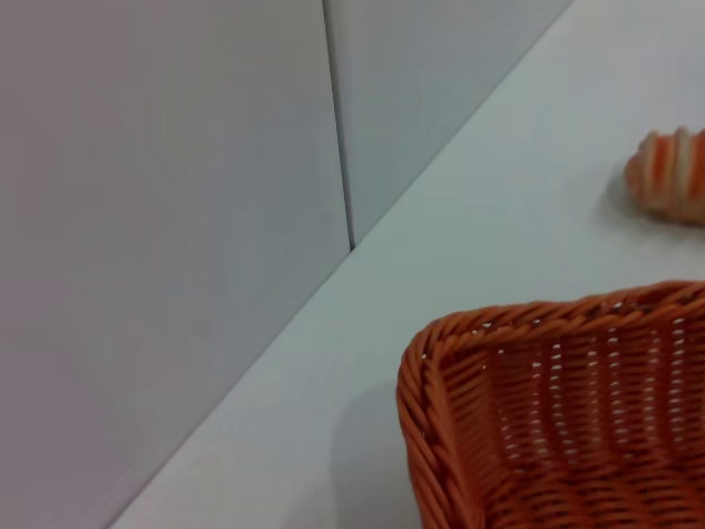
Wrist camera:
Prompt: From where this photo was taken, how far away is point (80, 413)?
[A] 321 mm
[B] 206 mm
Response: [A] 321 mm

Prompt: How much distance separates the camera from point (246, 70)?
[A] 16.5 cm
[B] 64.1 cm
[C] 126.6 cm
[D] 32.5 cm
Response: [D] 32.5 cm

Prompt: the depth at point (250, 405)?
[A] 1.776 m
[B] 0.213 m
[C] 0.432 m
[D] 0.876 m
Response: [C] 0.432 m

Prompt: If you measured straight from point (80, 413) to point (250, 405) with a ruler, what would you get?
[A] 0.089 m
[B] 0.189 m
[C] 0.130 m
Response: [C] 0.130 m

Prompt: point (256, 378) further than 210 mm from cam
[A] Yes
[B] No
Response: [A] Yes

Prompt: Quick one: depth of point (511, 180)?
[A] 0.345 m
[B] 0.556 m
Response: [B] 0.556 m

